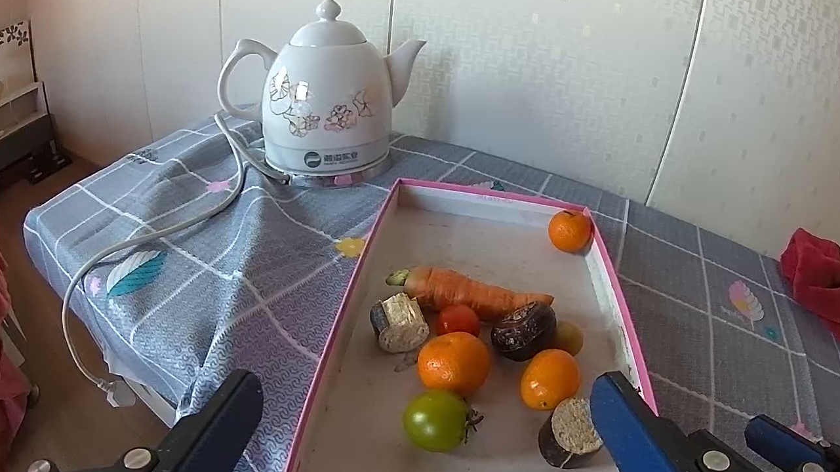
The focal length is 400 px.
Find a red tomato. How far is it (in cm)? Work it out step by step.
Position in the image: (456, 317)
Opposite edges: (437, 319), (479, 321)
Size in pixels = sqrt((479 - 437)^2 + (321 - 319)^2) = 42 px
True size ≈ 2.6 cm
Distance = focal length * true size / size in pixels = 400 * 2.6 / 42 = 24.8 cm
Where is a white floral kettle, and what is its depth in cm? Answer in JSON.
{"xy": [332, 92], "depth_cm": 36.3}
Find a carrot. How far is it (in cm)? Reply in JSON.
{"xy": [434, 288], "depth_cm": 26.6}
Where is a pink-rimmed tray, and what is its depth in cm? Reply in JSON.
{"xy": [354, 465], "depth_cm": 18.4}
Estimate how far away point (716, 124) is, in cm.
36.9
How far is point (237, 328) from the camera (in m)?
0.221
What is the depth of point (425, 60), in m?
0.499
